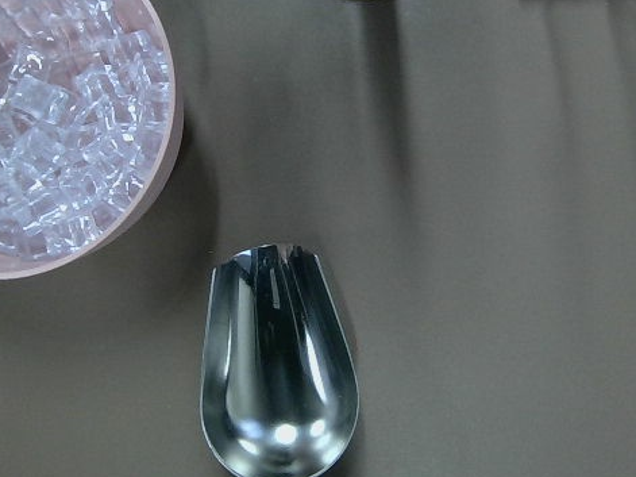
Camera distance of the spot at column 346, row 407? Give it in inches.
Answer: 15.2 inches
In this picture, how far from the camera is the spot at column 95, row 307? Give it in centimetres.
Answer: 43.8 centimetres
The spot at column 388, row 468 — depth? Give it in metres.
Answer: 0.411 metres
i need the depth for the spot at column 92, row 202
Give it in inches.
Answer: 14.8 inches
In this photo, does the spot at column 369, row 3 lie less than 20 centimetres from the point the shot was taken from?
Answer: no
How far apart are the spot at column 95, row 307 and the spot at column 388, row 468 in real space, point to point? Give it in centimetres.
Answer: 22.6 centimetres
